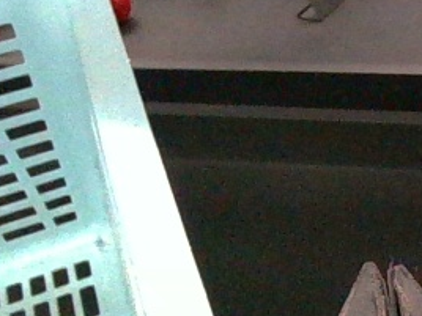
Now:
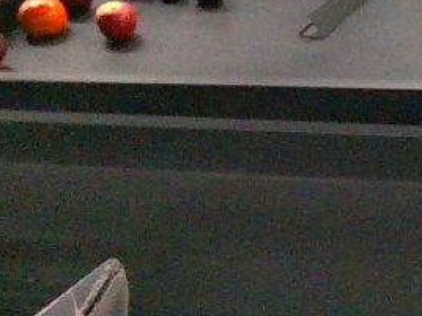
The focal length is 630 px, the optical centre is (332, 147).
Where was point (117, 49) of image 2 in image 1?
hidden
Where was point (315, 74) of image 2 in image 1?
[313, 58]
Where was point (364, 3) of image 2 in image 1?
out of view
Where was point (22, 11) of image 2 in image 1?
out of view
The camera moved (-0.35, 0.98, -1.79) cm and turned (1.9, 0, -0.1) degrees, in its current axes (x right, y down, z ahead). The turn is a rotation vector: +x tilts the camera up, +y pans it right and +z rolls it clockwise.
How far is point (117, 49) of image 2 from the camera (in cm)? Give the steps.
Match in image 1: hidden, so can't triangulate
Depth ~ 116.2 cm
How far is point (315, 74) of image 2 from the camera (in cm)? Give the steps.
Match in image 1: (313, 58)
Lens distortion: small
With the camera's turn undone = (313, 58) rotated by (-1.9, 0, 0.1) degrees = (313, 79)
Shift in y = 79 - 74 = 5 px, too small to triangulate
Depth ~ 106.3 cm
